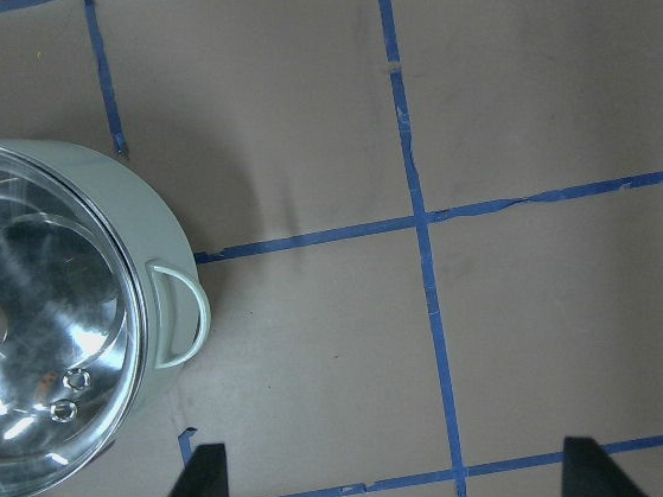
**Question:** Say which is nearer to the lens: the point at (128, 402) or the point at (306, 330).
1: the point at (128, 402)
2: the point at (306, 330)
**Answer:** 1

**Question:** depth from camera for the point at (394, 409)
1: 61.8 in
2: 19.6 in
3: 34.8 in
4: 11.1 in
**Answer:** 2

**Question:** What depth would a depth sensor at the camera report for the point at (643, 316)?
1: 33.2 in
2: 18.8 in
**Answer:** 2

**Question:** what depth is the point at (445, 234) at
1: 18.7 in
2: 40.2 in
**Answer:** 1

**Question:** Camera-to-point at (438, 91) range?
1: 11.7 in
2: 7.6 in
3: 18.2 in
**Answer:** 3

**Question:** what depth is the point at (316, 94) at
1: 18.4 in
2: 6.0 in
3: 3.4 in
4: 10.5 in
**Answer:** 1

